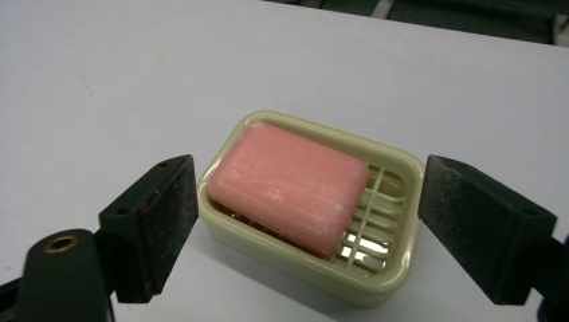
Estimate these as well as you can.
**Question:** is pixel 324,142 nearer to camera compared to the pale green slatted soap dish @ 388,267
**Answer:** no

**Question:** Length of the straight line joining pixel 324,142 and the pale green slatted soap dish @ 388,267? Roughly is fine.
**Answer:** about 8 centimetres

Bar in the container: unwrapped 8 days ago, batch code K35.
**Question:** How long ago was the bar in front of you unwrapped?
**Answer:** 8 days ago

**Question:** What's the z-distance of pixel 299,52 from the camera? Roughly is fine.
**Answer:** about 28 centimetres

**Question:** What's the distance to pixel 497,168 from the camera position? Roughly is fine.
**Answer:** about 20 centimetres

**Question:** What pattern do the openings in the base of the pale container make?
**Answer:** A slatted grid

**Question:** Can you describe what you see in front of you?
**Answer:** A pink bar of soap rests at a tilt in a pale green soap dish on a plain white surface. My two dark gripper fingers are open on either side of the dish. A dark area is visible beyond the far edge of the surface.

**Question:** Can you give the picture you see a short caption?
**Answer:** Pink soap in a pale green dish

